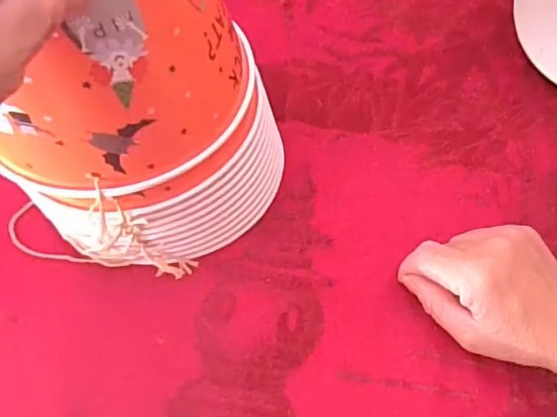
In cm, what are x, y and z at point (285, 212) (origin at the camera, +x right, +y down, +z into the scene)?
(0.9, 0.3, 41.4)

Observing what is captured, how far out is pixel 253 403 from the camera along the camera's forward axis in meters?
0.35

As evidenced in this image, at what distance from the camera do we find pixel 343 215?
40.1 centimetres

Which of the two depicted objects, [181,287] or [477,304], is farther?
[181,287]

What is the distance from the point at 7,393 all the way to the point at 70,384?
3.6 cm

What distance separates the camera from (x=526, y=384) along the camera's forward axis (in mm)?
321

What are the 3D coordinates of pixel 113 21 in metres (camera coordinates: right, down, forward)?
(-0.066, -0.080, 0.261)

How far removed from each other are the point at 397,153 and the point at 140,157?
19.7 centimetres

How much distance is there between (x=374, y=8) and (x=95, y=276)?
0.34 meters

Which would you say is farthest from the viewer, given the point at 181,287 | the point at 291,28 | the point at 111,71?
the point at 291,28

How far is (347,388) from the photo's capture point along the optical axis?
34.4 cm

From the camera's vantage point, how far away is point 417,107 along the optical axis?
1.457ft

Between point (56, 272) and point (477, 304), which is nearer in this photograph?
point (477, 304)

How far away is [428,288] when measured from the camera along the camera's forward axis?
1.089ft

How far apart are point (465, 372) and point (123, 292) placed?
237mm

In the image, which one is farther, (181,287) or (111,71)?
(181,287)

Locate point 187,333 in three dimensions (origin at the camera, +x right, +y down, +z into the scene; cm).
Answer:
(-5.5, 8.3, 38.2)

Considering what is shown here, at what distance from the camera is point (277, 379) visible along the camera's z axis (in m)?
0.35

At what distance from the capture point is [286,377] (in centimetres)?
35.3

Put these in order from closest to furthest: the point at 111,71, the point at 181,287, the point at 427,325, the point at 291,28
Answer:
the point at 111,71
the point at 427,325
the point at 181,287
the point at 291,28

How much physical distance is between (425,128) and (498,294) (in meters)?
0.18

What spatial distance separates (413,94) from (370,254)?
155 mm

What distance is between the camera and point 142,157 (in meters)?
0.32
